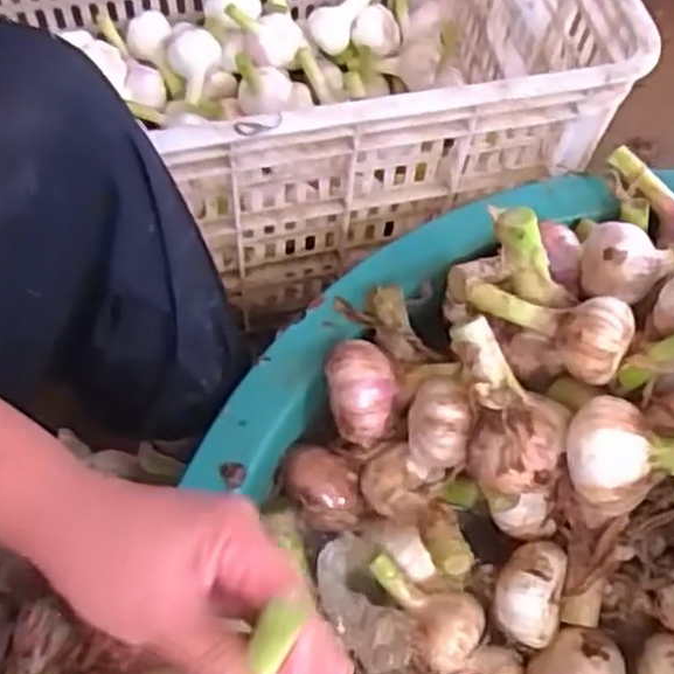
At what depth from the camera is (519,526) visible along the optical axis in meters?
0.515

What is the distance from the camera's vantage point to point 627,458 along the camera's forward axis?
422mm

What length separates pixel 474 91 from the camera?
1.790ft

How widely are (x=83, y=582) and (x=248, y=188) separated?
32.9 centimetres

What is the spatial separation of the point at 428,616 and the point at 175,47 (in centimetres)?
57.2

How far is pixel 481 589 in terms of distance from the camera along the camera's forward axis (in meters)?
0.525

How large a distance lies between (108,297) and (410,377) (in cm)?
18.7

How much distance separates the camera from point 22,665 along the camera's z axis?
1.520ft

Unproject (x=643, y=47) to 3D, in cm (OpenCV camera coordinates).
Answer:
(21.2, -20.1, 57.1)

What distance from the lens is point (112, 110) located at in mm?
417

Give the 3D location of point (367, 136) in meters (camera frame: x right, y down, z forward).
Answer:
(0.021, -0.135, 0.567)

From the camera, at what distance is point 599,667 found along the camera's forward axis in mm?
469

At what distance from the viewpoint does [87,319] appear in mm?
436

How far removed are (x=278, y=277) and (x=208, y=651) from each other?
1.344 ft

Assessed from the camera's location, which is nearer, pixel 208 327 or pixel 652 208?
pixel 208 327

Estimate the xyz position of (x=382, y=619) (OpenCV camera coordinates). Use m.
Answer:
(0.028, 0.167, 0.513)

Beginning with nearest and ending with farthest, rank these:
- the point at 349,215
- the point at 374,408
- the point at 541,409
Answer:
the point at 541,409, the point at 374,408, the point at 349,215

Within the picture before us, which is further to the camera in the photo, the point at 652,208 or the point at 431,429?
the point at 652,208

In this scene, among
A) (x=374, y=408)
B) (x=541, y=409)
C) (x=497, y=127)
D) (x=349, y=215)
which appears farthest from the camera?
(x=349, y=215)

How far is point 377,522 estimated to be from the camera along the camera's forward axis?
0.534 meters

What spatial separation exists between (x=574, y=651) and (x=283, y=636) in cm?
22.1

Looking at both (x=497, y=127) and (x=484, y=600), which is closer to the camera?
(x=484, y=600)

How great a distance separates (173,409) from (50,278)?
131 mm
